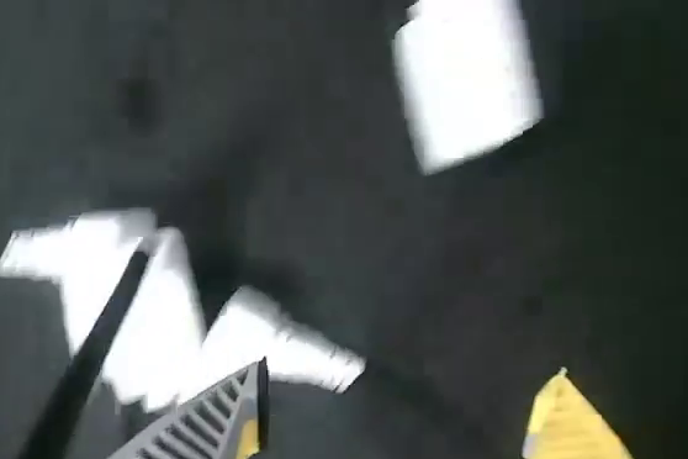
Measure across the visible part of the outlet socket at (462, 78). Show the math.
True span ≈ 4.8 cm
Edges: (400, 92), (533, 63)
Span in the image = √((533 - 400)² + (92 - 63)²) = 136 px
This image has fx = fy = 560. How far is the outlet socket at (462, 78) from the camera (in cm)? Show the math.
Depth = focal length × true span / span in the image = 560 × 4.8 / 136 = 19.8 cm
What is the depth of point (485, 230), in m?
0.217
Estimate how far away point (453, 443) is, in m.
0.235
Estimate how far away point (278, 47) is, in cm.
21.2
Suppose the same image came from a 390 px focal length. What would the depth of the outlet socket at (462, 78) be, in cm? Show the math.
Depth = focal length × true span / span in the image = 390 × 4.8 / 136 = 13.8 cm
